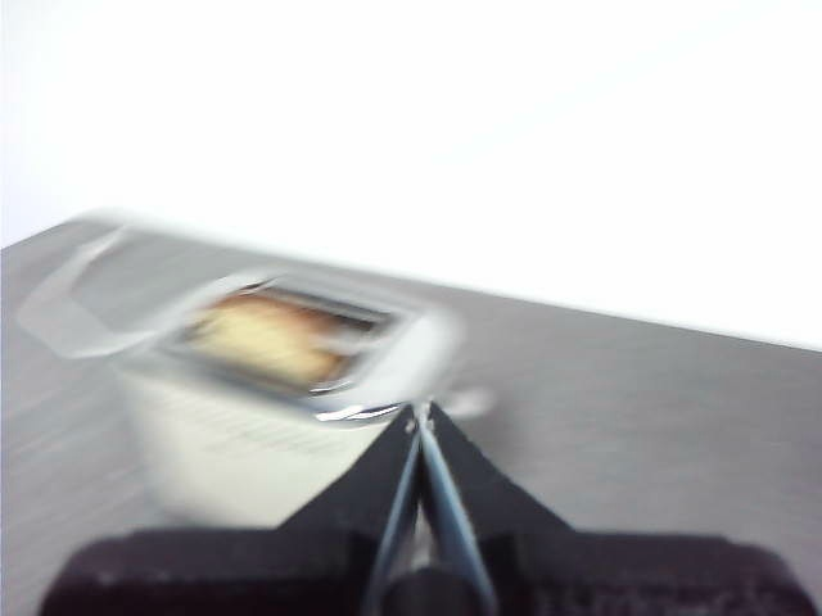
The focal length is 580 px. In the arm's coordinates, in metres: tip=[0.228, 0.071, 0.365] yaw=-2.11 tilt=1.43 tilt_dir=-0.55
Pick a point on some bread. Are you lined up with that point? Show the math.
Bread: pixel (270, 335)
Going straight down, the gripper lands: below the picture
Error right in the picture ≈ -0.112 m
Error up in the picture ≈ 0.300 m
Picture right, in the arm's axes = (cos(yaw), sin(yaw)) = (cos(-2.11), sin(-2.11)) = (-0.513, -0.858)
Picture up, in the arm's axes = (-sin(yaw), cos(yaw)) = (0.858, -0.513)
Move = error right × picture right + error up × picture up = -0.112 × (-0.513, -0.858) + 0.300 × (0.858, -0.513) = (0.315, -0.058) m
Target = tip + move = (0.228, 0.071) + (0.315, -0.058) = (0.543, 0.013) m
Distance to move = √(0.315² + (-0.058)²) = 0.320 m
Lined up (within 0.02 m)? 0.320 ≥ 0.02, so no
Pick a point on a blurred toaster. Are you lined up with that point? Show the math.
Blurred toaster: pixel (278, 386)
Going straight down, the gripper lands: below the picture
Error right in the picture ≈ -0.093 m
Error up in the picture ≈ 0.239 m
Picture right, in the arm's axes = (cos(yaw), sin(yaw)) = (cos(-2.11), sin(-2.11)) = (-0.513, -0.858)
Picture up, in the arm's axes = (-sin(yaw), cos(yaw)) = (0.858, -0.513)
Move = error right × picture right + error up × picture up = -0.093 × (-0.513, -0.858) + 0.239 × (0.858, -0.513) = (0.253, -0.043) m
Target = tip + move = (0.228, 0.071) + (0.253, -0.043) = (0.481, 0.028) m
Distance to move = √(0.253² + (-0.043)²) = 0.257 m
Lined up (within 0.02 m)? 0.257 ≥ 0.02, so no
